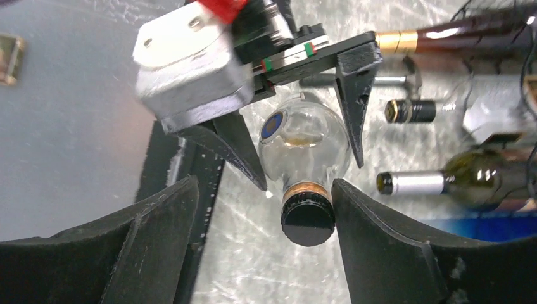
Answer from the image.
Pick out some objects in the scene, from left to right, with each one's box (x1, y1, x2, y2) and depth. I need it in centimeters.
brown glass bottle: [376, 3, 537, 57], 32.3 cm
green wine bottle: [376, 150, 537, 212], 30.4 cm
small clear bottle: [384, 78, 473, 126], 35.1 cm
blue plastic object: [421, 213, 537, 242], 35.8 cm

